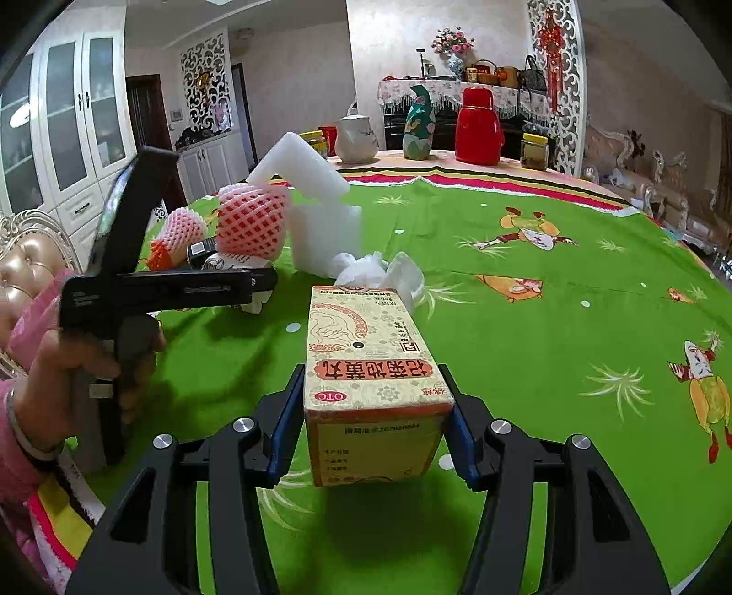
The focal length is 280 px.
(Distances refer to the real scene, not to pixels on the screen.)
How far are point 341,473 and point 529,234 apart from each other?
361 millimetres

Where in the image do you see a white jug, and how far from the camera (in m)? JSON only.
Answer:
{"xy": [355, 137], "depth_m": 0.680}

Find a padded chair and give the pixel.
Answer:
(28, 261)

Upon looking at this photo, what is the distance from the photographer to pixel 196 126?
257.4cm

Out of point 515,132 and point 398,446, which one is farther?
point 515,132

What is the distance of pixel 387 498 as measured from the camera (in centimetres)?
11.7

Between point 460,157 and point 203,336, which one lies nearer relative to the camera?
point 203,336

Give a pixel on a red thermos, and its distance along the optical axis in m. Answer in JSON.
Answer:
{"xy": [478, 126], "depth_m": 0.626}

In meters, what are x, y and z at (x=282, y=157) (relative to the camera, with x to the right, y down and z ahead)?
(-0.076, -0.129, 0.219)

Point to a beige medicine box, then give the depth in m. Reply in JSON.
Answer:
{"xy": [366, 362], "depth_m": 0.103}

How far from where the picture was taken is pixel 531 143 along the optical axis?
61.8 cm

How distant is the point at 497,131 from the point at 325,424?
846 millimetres

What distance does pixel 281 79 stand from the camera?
288.7 cm

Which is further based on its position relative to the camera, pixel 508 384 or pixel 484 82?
pixel 484 82

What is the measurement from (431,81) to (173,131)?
302.0 cm

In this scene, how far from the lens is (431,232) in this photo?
0.342 m

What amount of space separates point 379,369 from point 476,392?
0.317ft

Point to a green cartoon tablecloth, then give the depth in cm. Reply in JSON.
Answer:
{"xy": [549, 321], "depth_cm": 20.5}

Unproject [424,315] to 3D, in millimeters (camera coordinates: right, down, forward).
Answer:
(45, 10, 226)

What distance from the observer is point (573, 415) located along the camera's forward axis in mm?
135

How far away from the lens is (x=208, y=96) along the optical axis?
7.695 ft

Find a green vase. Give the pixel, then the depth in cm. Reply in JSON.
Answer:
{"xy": [419, 124], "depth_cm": 67.5}

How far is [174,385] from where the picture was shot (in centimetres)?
17.9
